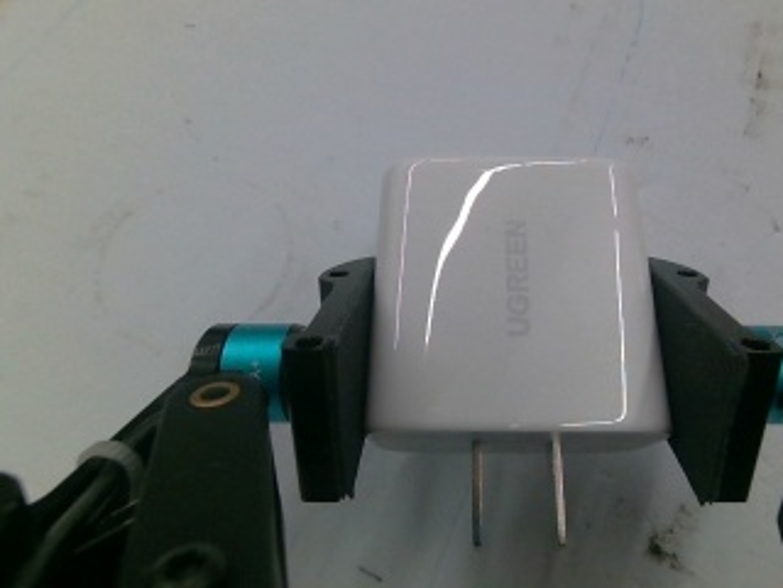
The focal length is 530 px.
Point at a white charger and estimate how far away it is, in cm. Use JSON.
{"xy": [515, 361], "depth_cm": 7.4}
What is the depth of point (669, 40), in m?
0.166
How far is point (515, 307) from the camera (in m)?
0.077
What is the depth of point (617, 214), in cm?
8.4
